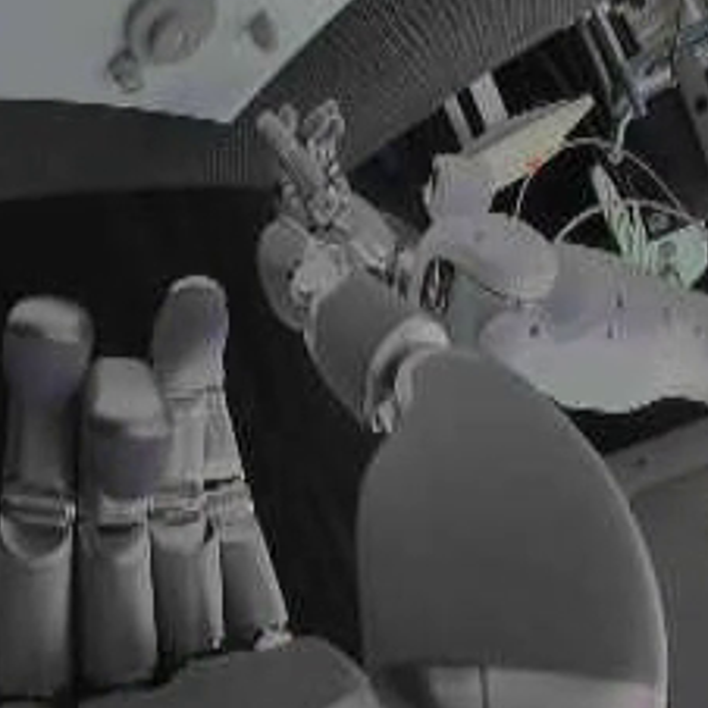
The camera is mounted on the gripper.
- please estimate depth for the spot at pixel (180, 23)
a: 0.692 m
b: 0.117 m
c: 0.212 m
d: 0.383 m
- c
- What's the z-distance of the spot at pixel (161, 23) from the camera?
a: 0.656 m
b: 0.204 m
c: 0.365 m
- b
- Depth of the spot at pixel (101, 7) from the viewer?
a: 0.178 m
b: 0.252 m
- a
- Please report the distance between the lens and the spot at pixel (123, 70).
a: 0.217 m
b: 0.104 m
- a
- Between the spot at pixel (180, 23) and the spot at pixel (101, 7), what's the distance?
a: 0.025 m
b: 0.048 m
- b
- Now find how far the spot at pixel (123, 70) is from the spot at pixel (161, 23).
a: 0.058 m
b: 0.037 m
c: 0.023 m
- b
